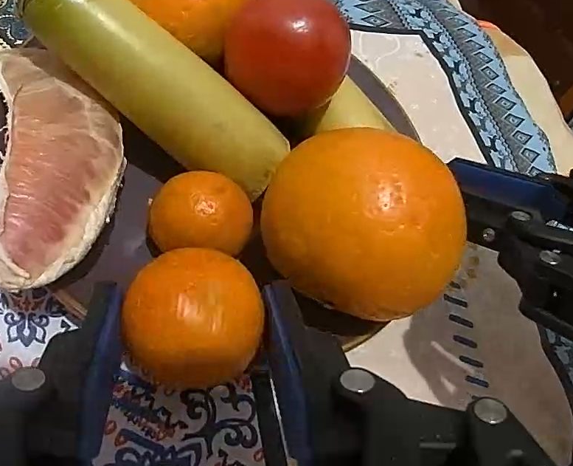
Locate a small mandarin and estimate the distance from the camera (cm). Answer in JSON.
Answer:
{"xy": [193, 316], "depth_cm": 10.3}

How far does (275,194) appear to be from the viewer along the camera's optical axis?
0.130 m

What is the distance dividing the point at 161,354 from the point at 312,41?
0.111 metres

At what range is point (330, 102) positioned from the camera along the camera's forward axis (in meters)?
0.182

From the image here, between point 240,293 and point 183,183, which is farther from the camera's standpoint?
point 183,183

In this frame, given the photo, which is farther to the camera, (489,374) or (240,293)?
(489,374)

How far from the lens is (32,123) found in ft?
0.410

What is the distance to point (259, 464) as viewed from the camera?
0.138m

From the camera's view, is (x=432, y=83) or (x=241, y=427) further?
(x=432, y=83)

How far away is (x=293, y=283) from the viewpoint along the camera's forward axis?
0.443 feet

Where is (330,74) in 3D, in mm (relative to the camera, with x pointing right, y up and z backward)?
(17, 56, -156)

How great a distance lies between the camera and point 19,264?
103 mm

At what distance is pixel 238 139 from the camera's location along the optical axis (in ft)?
0.492

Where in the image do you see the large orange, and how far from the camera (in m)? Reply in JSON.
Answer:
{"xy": [363, 224], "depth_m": 0.117}

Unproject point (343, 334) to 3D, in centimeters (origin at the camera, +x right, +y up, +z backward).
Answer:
(2.0, -3.4, -15.2)

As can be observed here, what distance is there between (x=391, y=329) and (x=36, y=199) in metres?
0.141

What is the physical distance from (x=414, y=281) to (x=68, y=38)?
131 mm

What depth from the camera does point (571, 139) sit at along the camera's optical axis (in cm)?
33.2

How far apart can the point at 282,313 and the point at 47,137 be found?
8.9 centimetres
